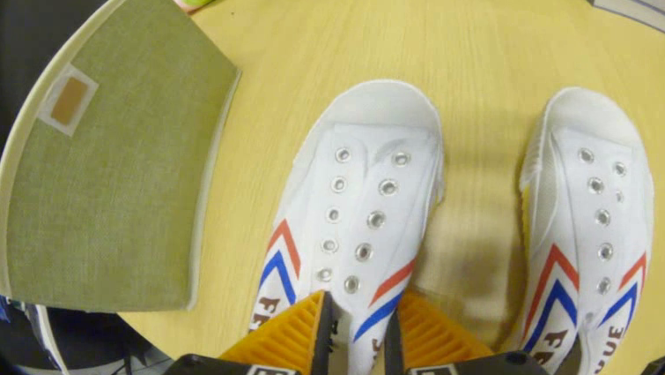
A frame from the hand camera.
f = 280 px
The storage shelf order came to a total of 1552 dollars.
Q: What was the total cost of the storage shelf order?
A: 1552 dollars
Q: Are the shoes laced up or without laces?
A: The shoes have no laces in their eyelets.
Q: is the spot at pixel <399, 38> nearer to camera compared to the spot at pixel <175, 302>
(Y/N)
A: N
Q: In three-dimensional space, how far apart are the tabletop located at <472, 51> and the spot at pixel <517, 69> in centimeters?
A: 4.3 cm
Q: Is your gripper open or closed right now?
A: Your view doesn't settle it completely, but the two orange fingers have a gap between them, so the gripper looks at least partly open.
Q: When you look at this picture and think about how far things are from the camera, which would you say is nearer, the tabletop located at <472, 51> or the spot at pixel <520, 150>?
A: The spot at pixel <520, 150>
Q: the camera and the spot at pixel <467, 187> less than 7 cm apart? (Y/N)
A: N
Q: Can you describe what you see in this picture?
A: A pair of white canvas shoes with red and blue stripes sits on a light wooden table beside a green fabric box or bin, with your orange gripper fingers at the bottom.
